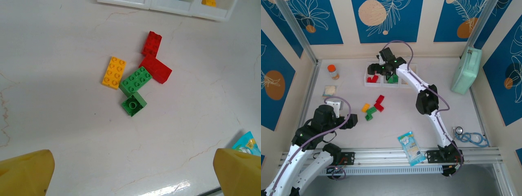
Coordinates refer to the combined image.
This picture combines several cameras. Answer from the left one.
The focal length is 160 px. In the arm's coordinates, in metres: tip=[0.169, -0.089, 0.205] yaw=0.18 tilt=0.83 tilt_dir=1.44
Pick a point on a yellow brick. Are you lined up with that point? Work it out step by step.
Yellow brick: at (113, 72)
Where the gripper would land, going straight down: (97, 154)
Error right in the picture ~ 0.021 m
Error up in the picture ~ 0.152 m
Picture right, in the arm's axes = (cos(yaw), sin(yaw)) = (cos(0.18), sin(0.18)) = (0.984, 0.179)
Picture up, in the arm's axes = (-sin(yaw), cos(yaw)) = (-0.179, 0.984)
Move = error right * picture right + error up * picture up = 0.021 * (0.984, 0.179) + 0.152 * (-0.179, 0.984) = (-0.007, 0.153) m
Goal = tip + move = (0.169, -0.089) + (-0.007, 0.153) = (0.162, 0.064) m
Length of the move = sqrt((-0.007)**2 + 0.153**2) = 0.153 m
Lined up (within 0.02 m)? 0.153 >= 0.02, so no
